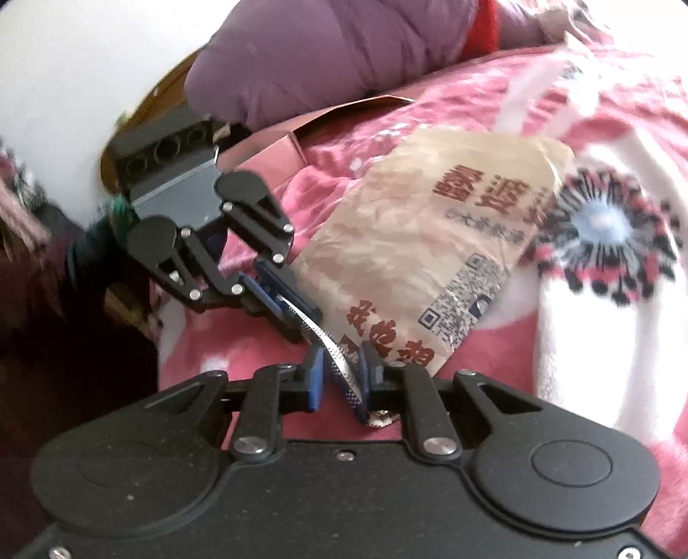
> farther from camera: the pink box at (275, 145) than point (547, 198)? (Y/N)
Y.
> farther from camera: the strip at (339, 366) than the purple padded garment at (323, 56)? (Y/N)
N.
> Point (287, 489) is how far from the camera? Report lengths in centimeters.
~4.4 cm.
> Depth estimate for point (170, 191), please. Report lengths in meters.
~0.228 m.
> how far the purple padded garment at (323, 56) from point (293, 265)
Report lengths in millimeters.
~592 mm.
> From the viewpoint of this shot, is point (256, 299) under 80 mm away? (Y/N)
N.
